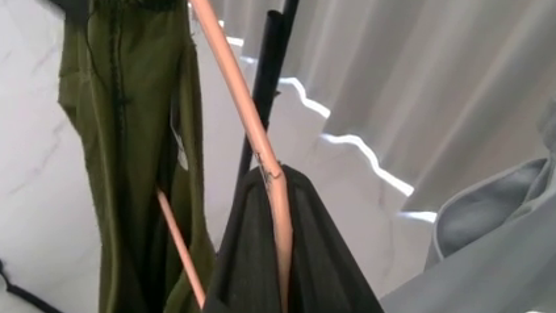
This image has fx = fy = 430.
[request] Pick the farther one: the spot at pixel (402, 172) or the spot at pixel (41, 275).
[reply] the spot at pixel (402, 172)
[request] For this image, determine the depth of the spot at pixel (345, 161).
[reply] about 1.60 meters
[request] Tell me the distance between the camera and the spot at pixel (383, 95).
[reply] about 1.51 meters
[request] How far is the spot at pixel (427, 125) from the spot at pixel (383, 95)?
[reply] about 0.20 meters
